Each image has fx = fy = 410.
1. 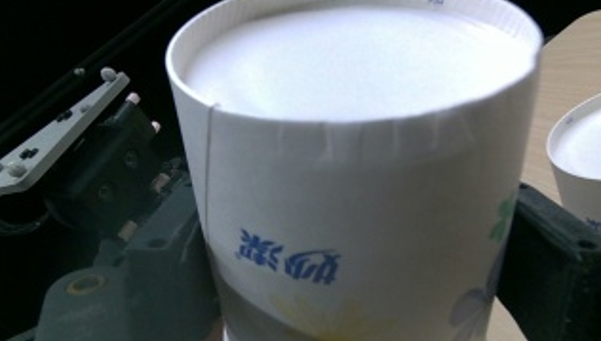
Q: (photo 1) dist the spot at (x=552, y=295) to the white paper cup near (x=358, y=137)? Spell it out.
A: Two inches
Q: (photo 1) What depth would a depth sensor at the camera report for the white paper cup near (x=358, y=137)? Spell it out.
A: Two inches
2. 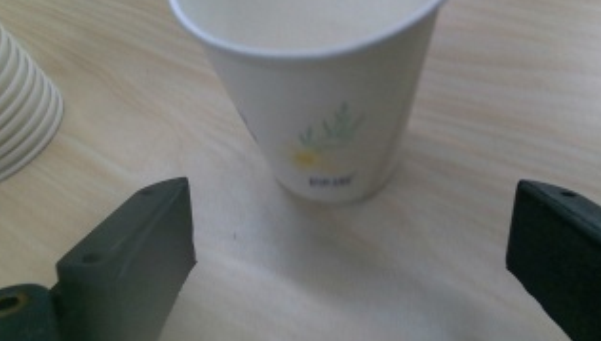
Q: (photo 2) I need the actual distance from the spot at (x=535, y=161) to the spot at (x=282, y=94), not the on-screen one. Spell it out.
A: Four inches
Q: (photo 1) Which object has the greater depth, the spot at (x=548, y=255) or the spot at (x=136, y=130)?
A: The spot at (x=136, y=130)
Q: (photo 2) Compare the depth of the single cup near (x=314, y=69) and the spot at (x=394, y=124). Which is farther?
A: The spot at (x=394, y=124)
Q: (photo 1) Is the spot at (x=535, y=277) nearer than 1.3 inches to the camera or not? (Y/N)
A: N
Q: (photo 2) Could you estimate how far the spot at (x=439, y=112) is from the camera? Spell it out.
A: Seven inches
